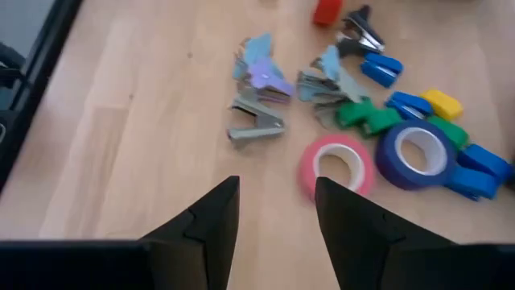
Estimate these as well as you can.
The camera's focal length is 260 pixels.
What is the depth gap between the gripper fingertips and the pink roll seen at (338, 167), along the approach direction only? Approximately 12.5 cm
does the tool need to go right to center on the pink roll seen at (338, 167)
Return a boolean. True
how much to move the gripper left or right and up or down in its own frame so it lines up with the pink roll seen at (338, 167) Right by 6.5 cm, down by 5.0 cm
